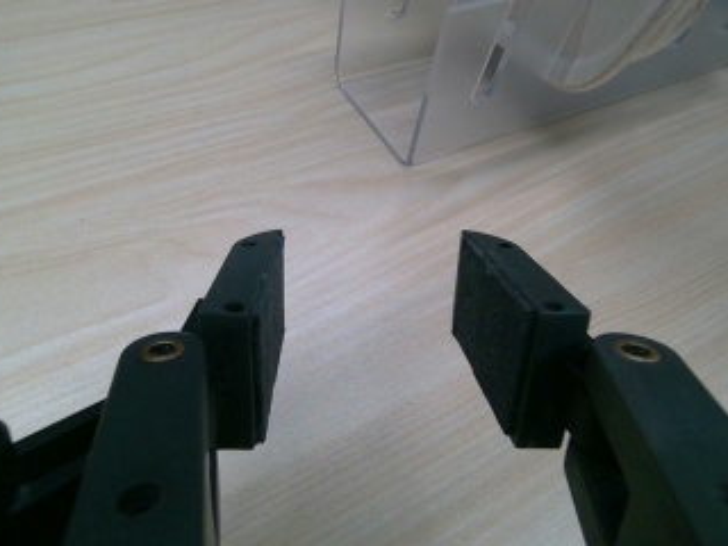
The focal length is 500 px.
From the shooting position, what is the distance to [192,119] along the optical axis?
211 millimetres

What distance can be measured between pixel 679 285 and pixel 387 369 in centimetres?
12.0

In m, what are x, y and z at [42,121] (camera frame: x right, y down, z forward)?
(-0.135, -0.063, 0.199)

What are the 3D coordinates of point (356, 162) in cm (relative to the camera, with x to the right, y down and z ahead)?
(-0.4, -4.6, 20.8)

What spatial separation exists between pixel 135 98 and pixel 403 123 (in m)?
0.120

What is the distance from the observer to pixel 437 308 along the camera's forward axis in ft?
0.563

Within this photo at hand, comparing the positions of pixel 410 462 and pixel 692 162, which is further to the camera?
pixel 692 162

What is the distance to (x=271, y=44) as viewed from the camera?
25.0cm

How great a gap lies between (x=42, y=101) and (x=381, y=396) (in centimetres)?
19.2

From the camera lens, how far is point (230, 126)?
21.2 centimetres

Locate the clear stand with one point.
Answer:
(403,92)

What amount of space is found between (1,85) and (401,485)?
0.233 metres

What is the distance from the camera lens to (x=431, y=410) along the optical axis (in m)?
0.150

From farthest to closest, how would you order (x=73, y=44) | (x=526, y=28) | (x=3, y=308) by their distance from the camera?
(x=73, y=44) → (x=526, y=28) → (x=3, y=308)

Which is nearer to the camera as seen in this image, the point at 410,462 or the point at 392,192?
the point at 410,462

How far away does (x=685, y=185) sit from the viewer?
22.7 centimetres

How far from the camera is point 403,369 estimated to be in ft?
0.514

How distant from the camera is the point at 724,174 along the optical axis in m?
0.236
